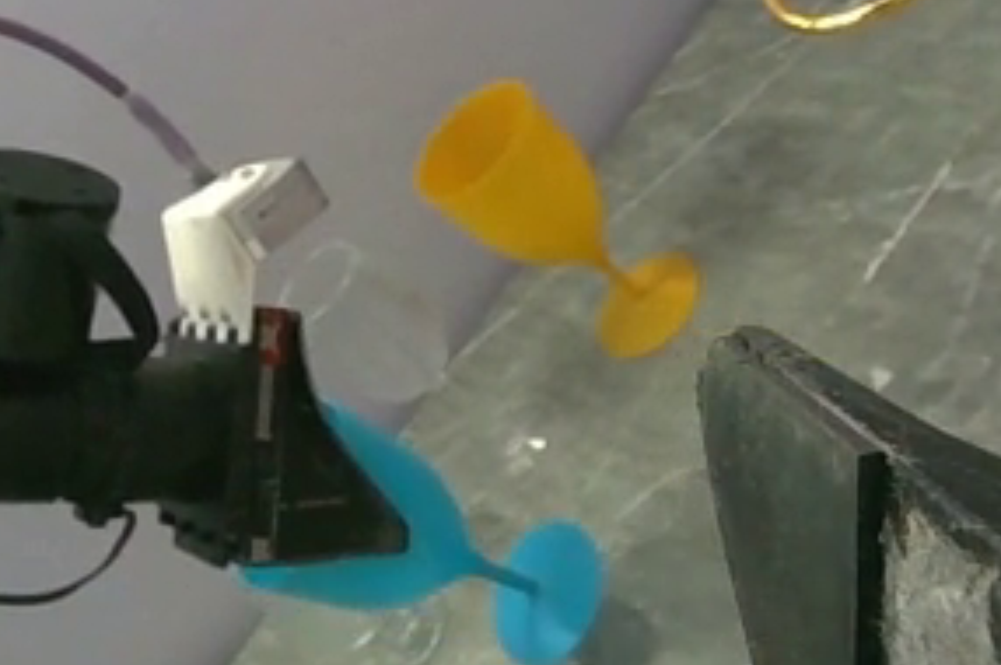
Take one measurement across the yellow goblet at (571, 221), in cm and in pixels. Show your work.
Actual size ≈ 18.6 cm
Edge pixels: (444, 118), (689, 317)
Apparent size = sqrt((689 - 444)^2 + (317 - 118)^2) = 316 px
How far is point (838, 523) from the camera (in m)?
0.11
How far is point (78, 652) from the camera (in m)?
0.90
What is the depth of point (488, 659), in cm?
74.7
